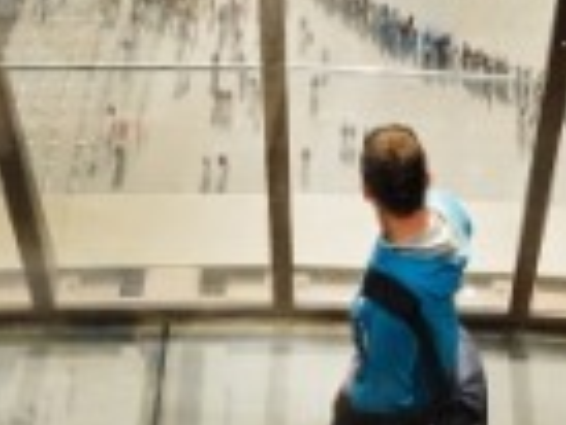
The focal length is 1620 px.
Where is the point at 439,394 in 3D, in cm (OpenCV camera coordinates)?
(43, 50, 443)

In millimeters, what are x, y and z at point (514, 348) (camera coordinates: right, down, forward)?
(825, 484, 5730)

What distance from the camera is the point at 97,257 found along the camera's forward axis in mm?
5744

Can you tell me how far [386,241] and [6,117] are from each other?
5.31ft

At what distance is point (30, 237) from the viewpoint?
5.66 metres

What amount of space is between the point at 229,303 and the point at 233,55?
1085 mm

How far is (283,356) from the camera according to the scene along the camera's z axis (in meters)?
5.68

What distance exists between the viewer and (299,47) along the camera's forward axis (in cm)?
498

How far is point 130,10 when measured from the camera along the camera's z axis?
16.2 feet

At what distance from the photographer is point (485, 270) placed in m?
5.67

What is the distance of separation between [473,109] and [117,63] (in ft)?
3.72

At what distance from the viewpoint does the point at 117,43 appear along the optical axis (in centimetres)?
511

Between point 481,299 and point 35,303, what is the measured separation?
1.57m

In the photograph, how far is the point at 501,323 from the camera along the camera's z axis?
576 cm

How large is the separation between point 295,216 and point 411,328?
138 cm

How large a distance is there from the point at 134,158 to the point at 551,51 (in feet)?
4.85

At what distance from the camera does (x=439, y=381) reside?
4.39 m

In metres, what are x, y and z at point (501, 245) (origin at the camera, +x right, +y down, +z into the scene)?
(0.76, 0.11, 5.58)
